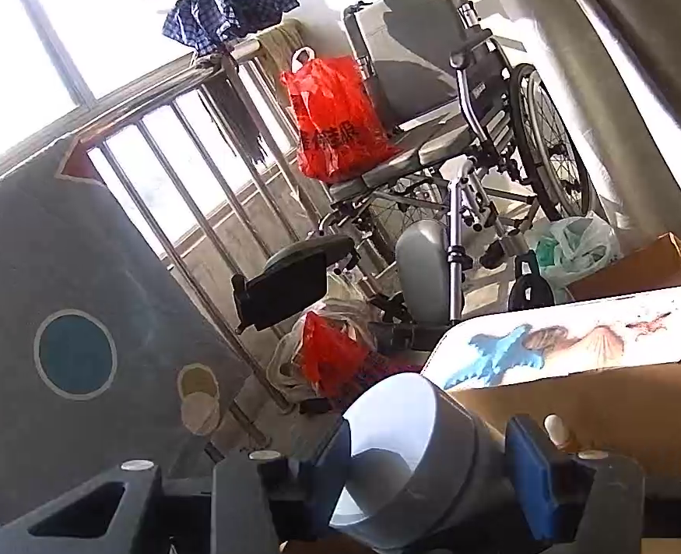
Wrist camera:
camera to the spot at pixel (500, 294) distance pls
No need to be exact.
Depth: 1.7 meters.
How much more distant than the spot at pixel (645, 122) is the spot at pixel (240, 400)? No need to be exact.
The gap is 0.6 meters.
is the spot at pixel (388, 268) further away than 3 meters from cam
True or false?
False
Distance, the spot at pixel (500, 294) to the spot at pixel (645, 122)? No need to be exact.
About 0.7 meters.
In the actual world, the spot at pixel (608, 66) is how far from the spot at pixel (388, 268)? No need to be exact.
They're about 0.9 meters apart.
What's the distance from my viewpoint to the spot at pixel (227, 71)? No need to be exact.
Around 1.9 meters.
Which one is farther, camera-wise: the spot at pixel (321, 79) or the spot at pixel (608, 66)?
The spot at pixel (321, 79), it's more distant.
